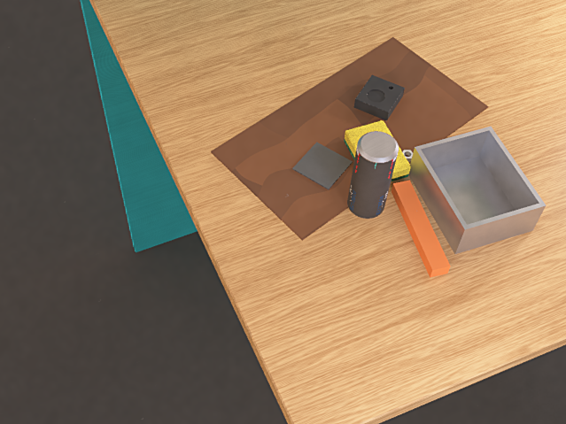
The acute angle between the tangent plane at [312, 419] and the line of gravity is 90 degrees.
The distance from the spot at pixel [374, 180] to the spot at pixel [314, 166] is 14.8cm.
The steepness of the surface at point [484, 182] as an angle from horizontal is 0 degrees.
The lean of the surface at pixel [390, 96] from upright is 89 degrees.
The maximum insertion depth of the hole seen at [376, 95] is 0.3cm.
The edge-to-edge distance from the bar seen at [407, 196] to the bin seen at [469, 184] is 1.2cm.
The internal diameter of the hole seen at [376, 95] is 2.8cm.
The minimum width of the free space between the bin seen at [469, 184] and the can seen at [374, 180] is 5.6cm.
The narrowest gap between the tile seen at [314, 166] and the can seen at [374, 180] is 3.1cm.
